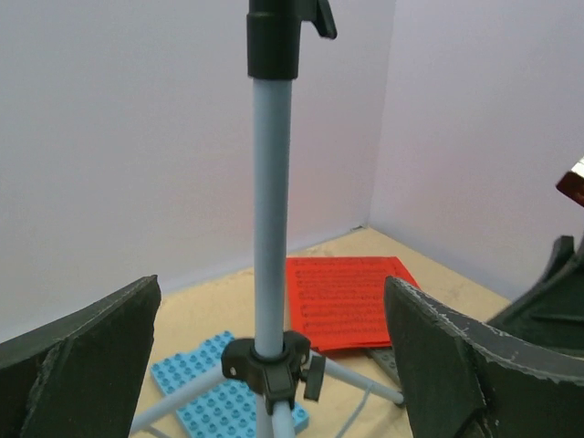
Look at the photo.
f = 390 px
nearest pick (the pale-blue pole at pixel (271, 182), point (80, 156)) ... the pale-blue pole at pixel (271, 182)
z offset point (433, 175) from point (496, 130) ... 130 millimeters
est. distance the pale-blue pole at pixel (271, 182) to point (151, 385) ... 443 millimeters
